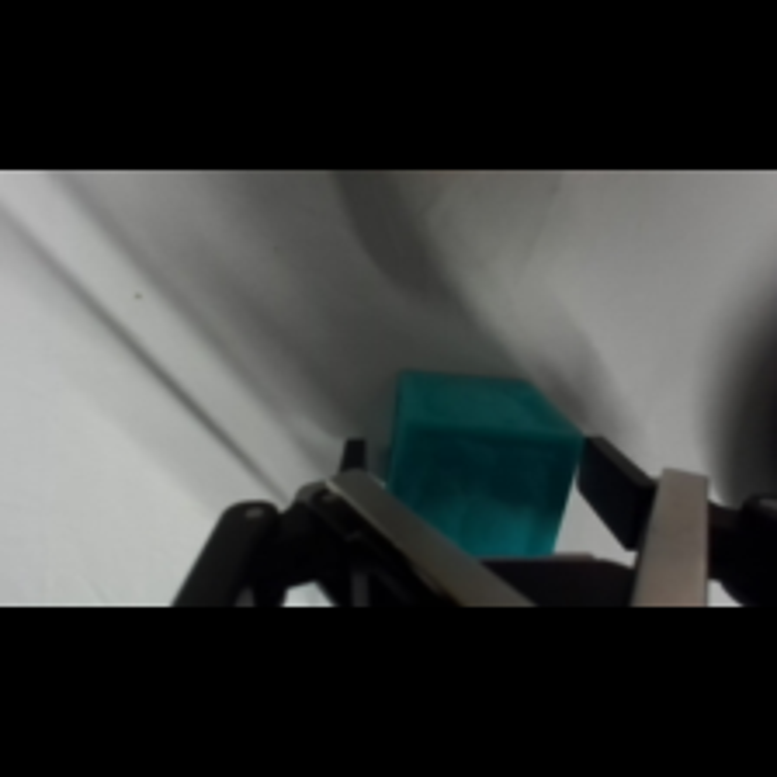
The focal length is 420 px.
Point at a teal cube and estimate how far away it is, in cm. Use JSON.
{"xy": [490, 466], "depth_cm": 12.9}
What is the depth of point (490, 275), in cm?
15.7
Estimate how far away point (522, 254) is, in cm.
15.4
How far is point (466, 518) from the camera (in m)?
0.135
